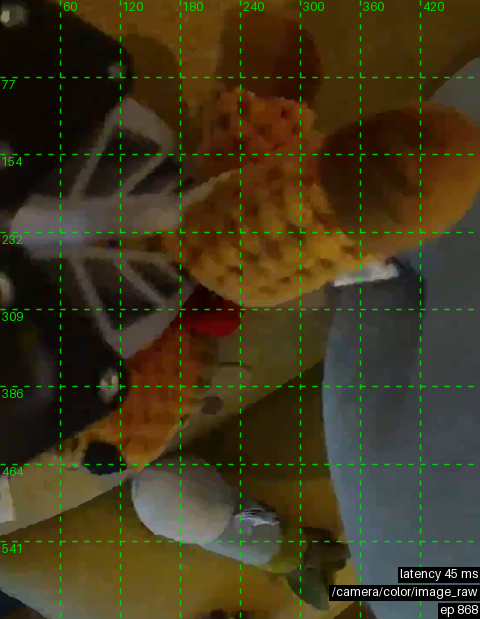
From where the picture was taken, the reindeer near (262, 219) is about 8.6 cm away.
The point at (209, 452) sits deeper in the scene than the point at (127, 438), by 20.2 cm.
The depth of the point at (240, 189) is 8.9 cm.
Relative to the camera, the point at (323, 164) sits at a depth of 7.8 cm.
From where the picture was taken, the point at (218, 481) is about 28.9 cm away.
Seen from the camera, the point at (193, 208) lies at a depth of 9.5 cm.
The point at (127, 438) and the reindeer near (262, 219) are 7.7 cm apart.
